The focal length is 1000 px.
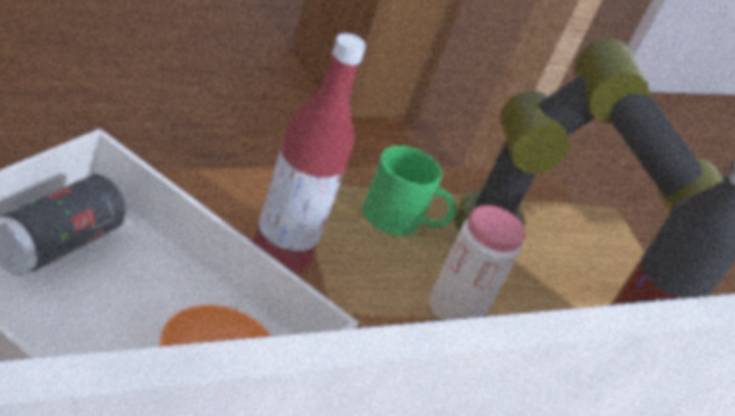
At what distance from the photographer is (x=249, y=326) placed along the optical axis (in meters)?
1.082

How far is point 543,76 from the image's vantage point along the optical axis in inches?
101.23

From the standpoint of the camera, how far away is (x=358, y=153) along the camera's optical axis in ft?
9.607

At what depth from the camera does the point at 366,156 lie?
115.15 inches

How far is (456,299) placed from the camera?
3.937ft

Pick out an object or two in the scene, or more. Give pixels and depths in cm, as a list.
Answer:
- bottle [310,164]: 111.4 cm
- jar [56,224]: 106.4 cm

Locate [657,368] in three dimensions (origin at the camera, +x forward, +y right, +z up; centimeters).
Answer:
(52.1, 15.0, -8.4)

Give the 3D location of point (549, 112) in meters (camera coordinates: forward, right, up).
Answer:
(1.280, 0.227, 0.118)

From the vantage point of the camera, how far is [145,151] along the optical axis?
2631 mm

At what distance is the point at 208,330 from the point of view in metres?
1.080

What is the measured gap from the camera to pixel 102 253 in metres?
1.140
